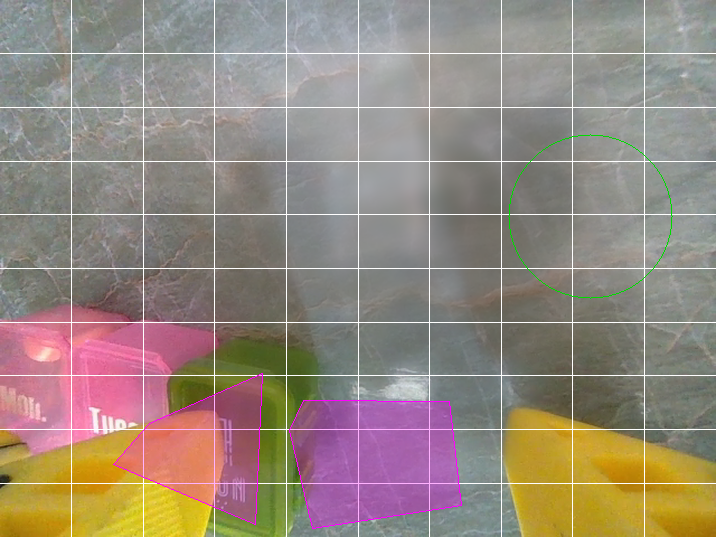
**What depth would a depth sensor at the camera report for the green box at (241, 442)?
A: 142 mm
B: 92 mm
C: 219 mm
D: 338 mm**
B: 92 mm

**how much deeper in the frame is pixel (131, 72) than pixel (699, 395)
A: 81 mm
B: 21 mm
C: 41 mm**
B: 21 mm

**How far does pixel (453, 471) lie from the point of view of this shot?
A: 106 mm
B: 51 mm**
A: 106 mm

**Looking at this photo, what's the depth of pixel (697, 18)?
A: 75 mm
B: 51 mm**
A: 75 mm

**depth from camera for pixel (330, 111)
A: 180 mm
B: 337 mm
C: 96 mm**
C: 96 mm

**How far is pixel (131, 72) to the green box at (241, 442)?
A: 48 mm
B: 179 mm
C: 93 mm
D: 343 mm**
C: 93 mm

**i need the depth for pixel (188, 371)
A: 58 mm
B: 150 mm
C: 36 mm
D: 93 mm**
D: 93 mm

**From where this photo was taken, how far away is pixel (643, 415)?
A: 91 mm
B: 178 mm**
A: 91 mm

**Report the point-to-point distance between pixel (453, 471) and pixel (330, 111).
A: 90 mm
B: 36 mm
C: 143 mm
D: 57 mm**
A: 90 mm

